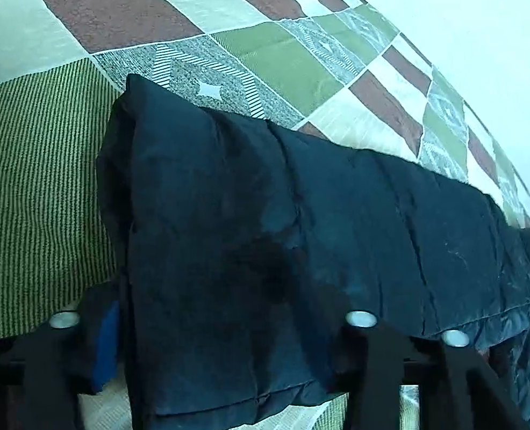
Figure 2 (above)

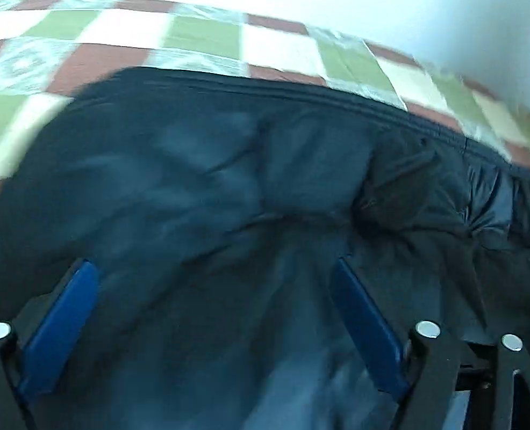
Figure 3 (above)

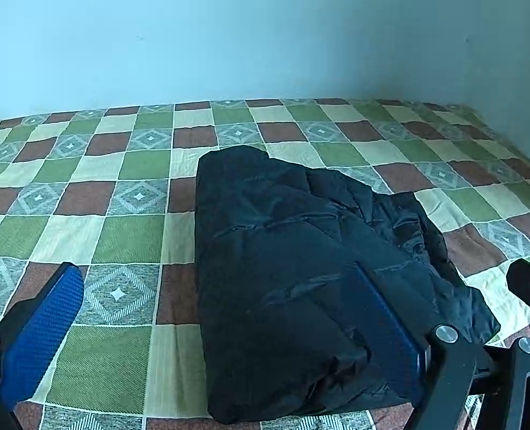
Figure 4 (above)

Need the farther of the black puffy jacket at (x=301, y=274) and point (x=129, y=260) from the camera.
point (x=129, y=260)
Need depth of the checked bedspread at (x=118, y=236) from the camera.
18 inches
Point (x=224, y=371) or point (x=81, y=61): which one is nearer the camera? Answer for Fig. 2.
point (x=224, y=371)
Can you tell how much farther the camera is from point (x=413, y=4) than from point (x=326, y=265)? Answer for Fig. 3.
10 inches
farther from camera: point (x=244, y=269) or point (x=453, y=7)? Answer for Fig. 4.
point (x=453, y=7)
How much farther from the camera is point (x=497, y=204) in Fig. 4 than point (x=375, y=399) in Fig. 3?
16 inches
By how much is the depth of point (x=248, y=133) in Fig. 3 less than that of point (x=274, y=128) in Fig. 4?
22 inches
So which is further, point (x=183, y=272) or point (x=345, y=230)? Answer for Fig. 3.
point (x=345, y=230)
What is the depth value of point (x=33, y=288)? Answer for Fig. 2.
3 inches
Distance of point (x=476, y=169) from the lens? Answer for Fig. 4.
26 inches
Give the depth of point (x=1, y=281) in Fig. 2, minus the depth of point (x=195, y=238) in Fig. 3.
-4 inches
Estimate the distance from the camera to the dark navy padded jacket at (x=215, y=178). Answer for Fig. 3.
7 inches
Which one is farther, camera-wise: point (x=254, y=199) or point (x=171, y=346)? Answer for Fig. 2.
point (x=254, y=199)
